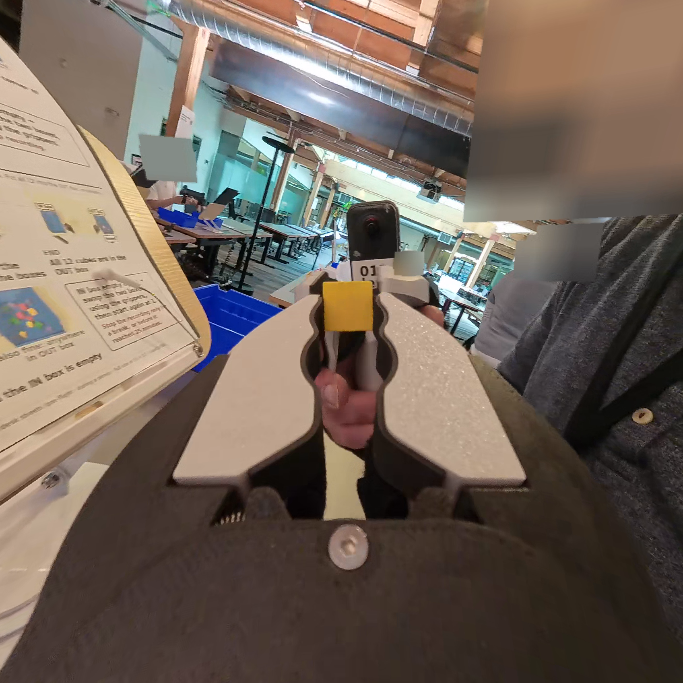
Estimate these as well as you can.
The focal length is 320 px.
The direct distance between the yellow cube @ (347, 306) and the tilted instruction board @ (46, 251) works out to 216 mm.
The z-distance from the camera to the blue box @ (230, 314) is 740 mm.
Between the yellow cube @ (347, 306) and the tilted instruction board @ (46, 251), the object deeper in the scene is the tilted instruction board.
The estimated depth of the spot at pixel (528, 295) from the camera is 1075 mm.
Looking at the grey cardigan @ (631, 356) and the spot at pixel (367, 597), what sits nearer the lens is the spot at pixel (367, 597).
